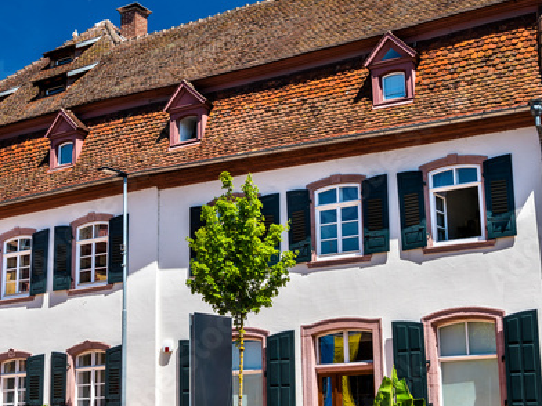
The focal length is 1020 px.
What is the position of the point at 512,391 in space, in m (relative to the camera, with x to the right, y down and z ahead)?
(4.05, 3.16, 17.51)

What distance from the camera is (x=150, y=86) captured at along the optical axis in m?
24.0

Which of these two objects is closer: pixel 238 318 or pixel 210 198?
pixel 238 318

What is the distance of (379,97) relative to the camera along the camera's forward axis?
791 inches

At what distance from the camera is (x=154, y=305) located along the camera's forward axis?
852 inches

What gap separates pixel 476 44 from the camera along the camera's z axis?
770 inches

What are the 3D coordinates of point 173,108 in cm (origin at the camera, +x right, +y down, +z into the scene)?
(-219, -213, 2280)

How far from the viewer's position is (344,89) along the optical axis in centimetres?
2077

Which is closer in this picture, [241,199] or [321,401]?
[241,199]

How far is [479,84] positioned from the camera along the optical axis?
62.3ft

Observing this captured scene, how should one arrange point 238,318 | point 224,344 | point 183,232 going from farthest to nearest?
point 183,232 > point 224,344 > point 238,318

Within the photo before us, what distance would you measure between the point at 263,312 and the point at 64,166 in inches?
279

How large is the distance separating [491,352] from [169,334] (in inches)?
272

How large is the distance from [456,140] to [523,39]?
225cm

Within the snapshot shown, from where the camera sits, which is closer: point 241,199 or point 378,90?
point 241,199

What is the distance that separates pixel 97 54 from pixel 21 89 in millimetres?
2516

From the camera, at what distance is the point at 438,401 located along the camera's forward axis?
1839 cm

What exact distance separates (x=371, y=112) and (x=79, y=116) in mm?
8516

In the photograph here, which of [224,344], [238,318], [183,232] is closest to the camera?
[238,318]

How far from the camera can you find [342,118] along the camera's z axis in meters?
20.3

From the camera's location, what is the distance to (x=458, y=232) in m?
18.8

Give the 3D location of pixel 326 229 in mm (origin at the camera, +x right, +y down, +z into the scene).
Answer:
(1094, 521, 20141)

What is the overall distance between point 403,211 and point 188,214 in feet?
16.0
